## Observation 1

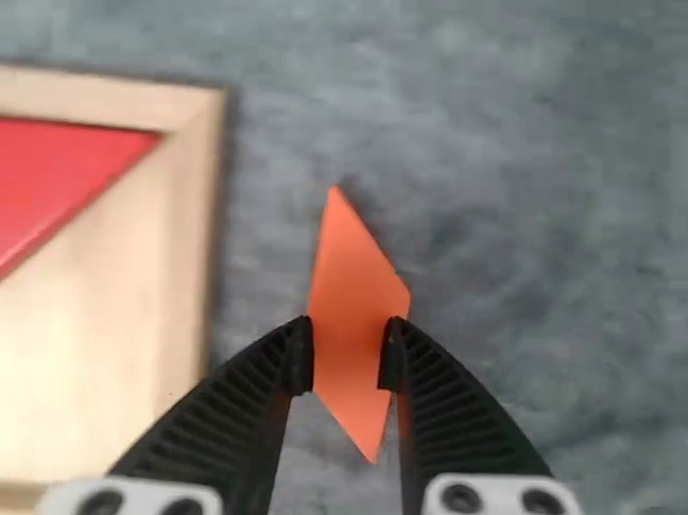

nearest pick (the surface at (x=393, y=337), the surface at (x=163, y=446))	the surface at (x=163, y=446)
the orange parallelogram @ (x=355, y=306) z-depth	12.3 cm
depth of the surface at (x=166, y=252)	12.2 cm
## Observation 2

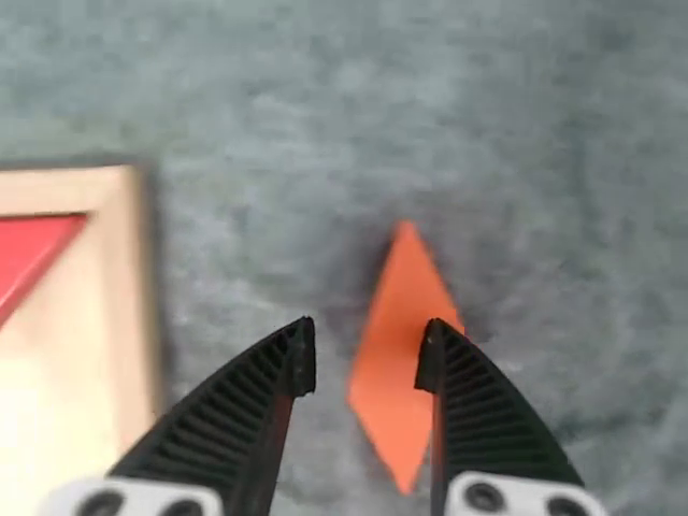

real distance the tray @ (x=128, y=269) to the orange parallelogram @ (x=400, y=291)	6.9 cm
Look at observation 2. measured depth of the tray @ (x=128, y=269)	12.4 cm
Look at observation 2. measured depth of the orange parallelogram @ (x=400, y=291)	12.2 cm
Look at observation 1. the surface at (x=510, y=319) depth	13.3 cm
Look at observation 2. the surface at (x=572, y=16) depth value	11.9 cm
